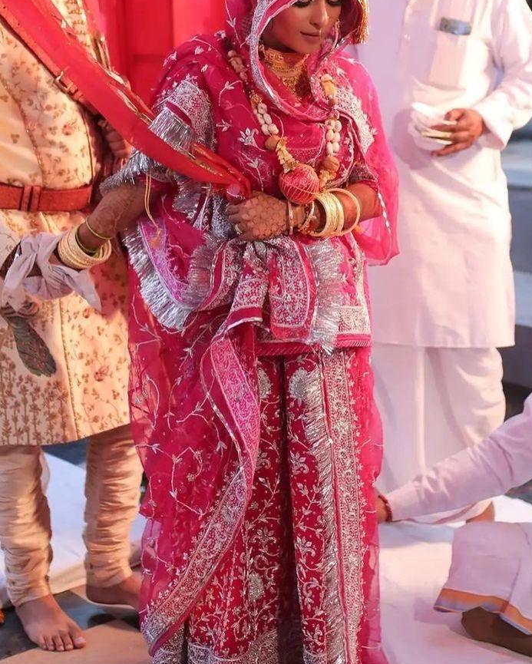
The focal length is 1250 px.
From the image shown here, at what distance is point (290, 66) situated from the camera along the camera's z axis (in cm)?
245

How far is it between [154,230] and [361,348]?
49 cm

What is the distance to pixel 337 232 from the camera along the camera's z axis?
251cm

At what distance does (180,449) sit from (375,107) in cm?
84

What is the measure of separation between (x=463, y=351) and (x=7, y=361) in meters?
1.38

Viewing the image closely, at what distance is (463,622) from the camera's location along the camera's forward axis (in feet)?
9.95

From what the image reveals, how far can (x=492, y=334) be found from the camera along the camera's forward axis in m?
3.58

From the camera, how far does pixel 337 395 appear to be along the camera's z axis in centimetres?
253

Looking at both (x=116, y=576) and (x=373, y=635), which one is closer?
(x=373, y=635)

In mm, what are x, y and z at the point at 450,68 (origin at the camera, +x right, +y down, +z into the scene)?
(514, -735, 3504)

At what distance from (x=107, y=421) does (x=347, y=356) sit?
73 cm

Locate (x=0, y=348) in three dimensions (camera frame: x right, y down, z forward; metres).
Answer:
(-0.62, 0.04, 2.90)

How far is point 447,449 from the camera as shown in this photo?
3748 millimetres

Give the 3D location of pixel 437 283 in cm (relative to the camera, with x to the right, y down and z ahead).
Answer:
(49, -14, 358)

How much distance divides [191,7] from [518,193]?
130 inches

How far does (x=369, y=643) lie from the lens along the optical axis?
272cm

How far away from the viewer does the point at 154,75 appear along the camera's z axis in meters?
3.37

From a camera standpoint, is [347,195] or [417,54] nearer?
[347,195]

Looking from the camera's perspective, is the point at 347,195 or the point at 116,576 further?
the point at 116,576

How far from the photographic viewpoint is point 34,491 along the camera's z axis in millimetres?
3095

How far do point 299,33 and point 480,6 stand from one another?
1268 millimetres
